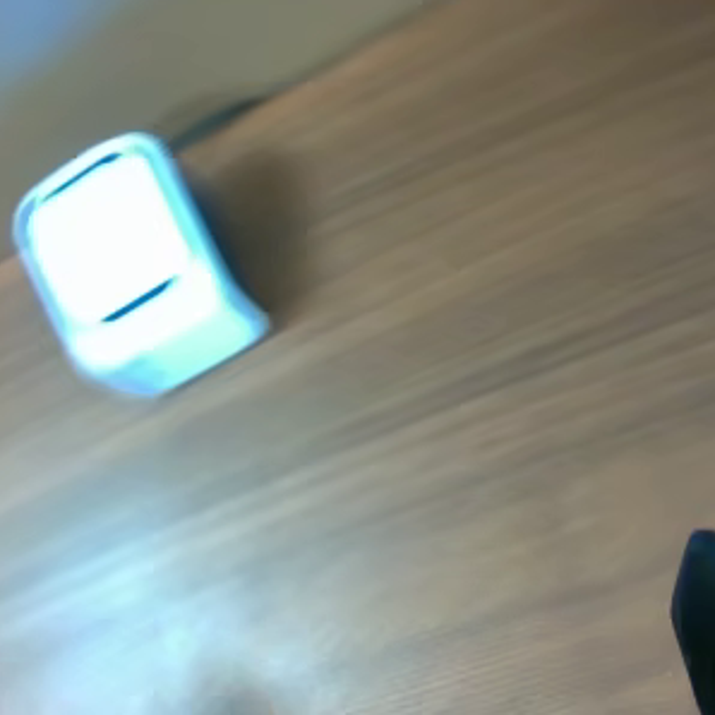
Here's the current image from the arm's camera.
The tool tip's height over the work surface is 0.292 m.
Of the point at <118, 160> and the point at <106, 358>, the point at <118, 160> is higher.
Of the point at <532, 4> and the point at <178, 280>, the point at <178, 280> is higher.
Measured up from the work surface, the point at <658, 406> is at 0.000 m.
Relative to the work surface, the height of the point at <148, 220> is 0.076 m.
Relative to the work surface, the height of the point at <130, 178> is 0.084 m.
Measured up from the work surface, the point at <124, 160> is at 0.088 m.
